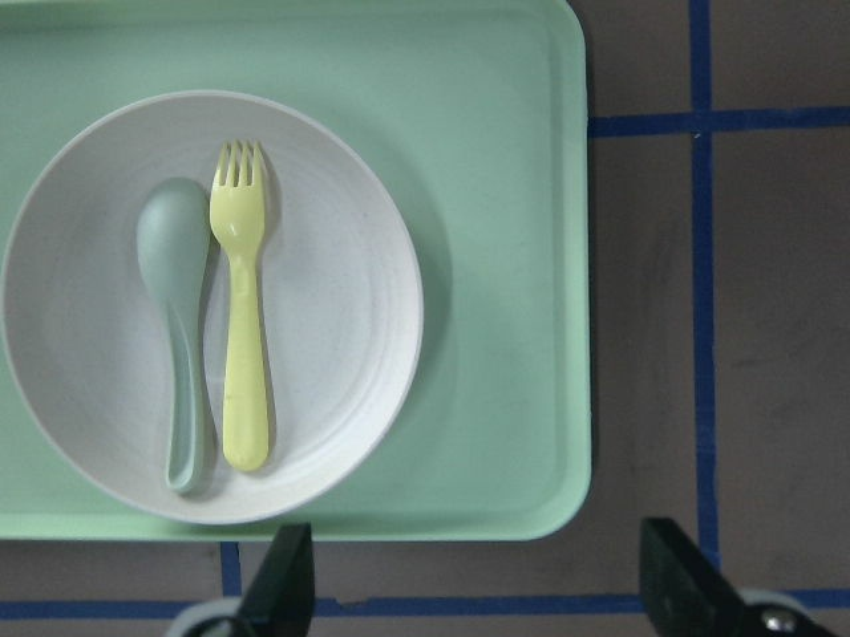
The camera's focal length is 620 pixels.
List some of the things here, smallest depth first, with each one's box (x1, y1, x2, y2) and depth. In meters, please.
1. light green spoon: [137, 178, 210, 494], 0.292 m
2. yellow fork: [210, 141, 270, 471], 0.293 m
3. light green tray: [0, 0, 591, 540], 0.300 m
4. white plate: [3, 92, 422, 524], 0.306 m

